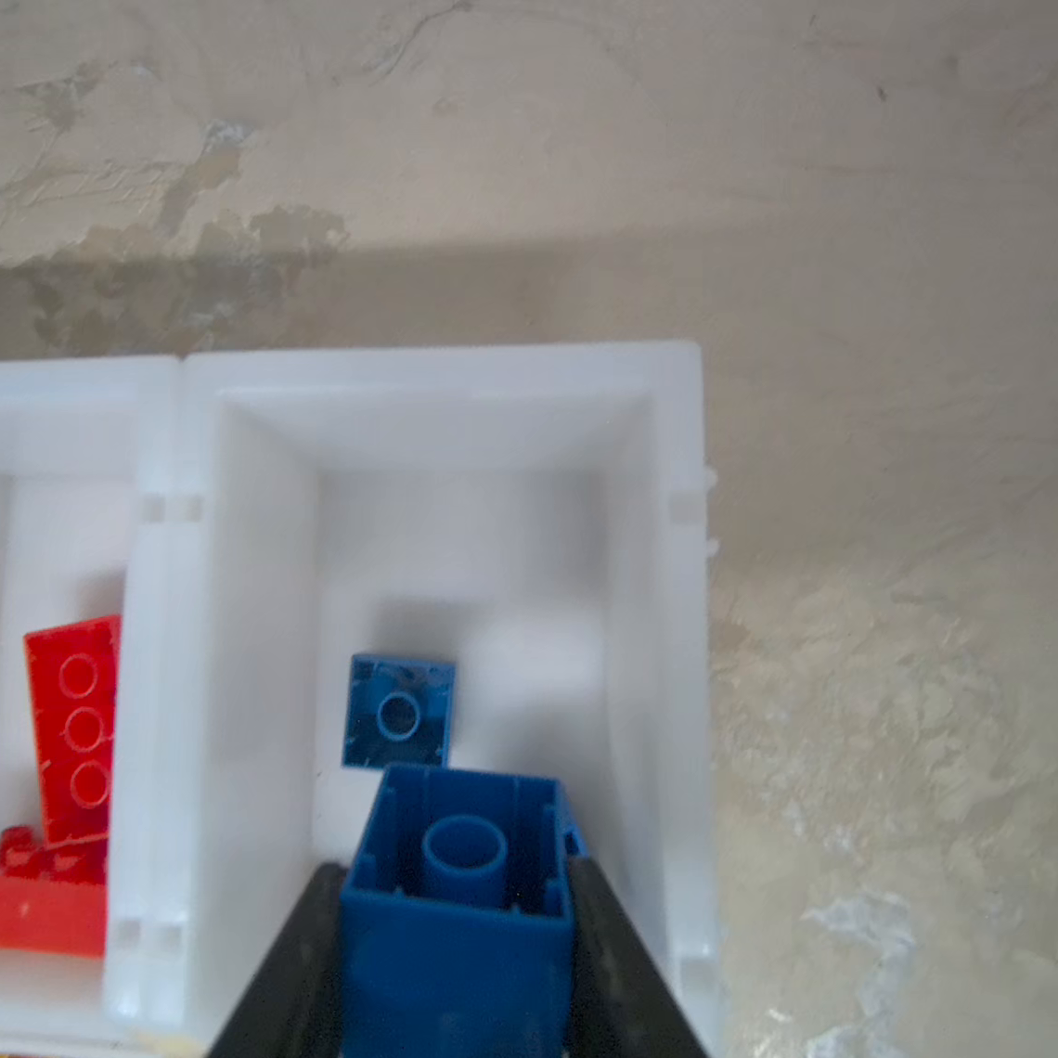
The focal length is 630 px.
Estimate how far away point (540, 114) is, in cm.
23.2
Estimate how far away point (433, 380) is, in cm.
14.2
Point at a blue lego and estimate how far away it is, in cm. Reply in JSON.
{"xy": [480, 987], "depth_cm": 7.8}
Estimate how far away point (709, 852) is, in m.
0.129
